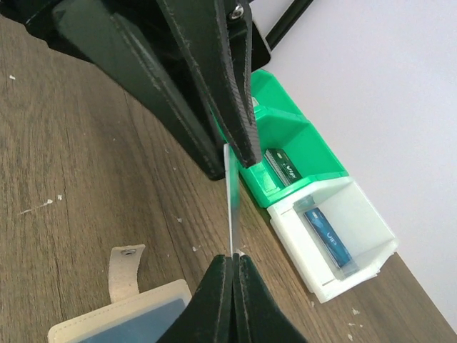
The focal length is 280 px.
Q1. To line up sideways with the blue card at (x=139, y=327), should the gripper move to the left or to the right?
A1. Left

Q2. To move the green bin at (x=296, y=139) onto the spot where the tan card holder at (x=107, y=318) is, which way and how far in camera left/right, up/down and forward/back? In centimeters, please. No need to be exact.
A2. Left: 21 centimeters; down: 16 centimeters; back: 31 centimeters

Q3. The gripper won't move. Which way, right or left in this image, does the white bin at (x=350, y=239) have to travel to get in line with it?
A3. Left

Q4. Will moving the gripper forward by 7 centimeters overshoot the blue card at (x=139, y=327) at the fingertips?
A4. Yes

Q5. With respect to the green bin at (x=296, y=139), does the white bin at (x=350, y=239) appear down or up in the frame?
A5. Down

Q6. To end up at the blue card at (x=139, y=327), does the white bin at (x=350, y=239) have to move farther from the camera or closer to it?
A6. Closer

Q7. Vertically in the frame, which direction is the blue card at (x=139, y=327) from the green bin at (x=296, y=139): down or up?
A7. Down

